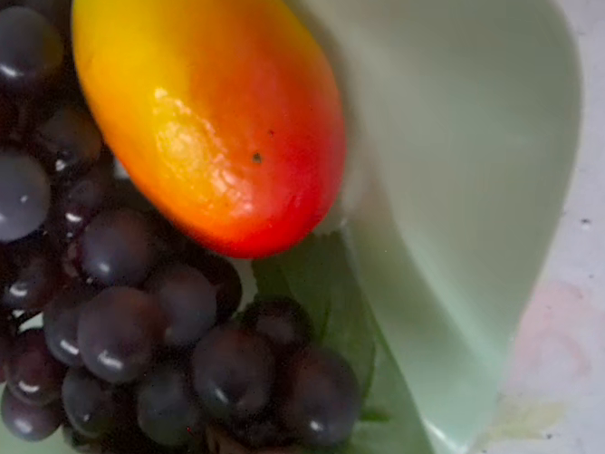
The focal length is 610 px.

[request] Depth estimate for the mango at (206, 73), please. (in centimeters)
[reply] Around 11.9 cm.
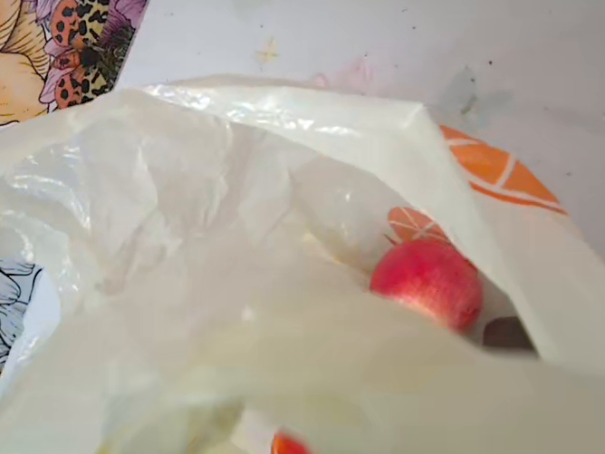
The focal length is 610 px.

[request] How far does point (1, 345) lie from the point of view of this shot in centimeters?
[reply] Around 72.9 cm.
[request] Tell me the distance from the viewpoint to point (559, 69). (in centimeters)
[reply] Around 43.2 cm.
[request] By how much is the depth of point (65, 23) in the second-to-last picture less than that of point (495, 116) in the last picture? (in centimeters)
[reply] 31.8 cm.
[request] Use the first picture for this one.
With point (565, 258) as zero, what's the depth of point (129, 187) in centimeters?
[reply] Around -6.2 cm.
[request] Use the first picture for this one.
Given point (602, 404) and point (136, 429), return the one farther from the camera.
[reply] Point (602, 404).
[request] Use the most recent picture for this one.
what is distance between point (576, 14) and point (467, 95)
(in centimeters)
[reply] Around 7.9 cm.
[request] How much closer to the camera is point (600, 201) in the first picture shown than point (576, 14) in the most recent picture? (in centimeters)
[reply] 23.8 cm.
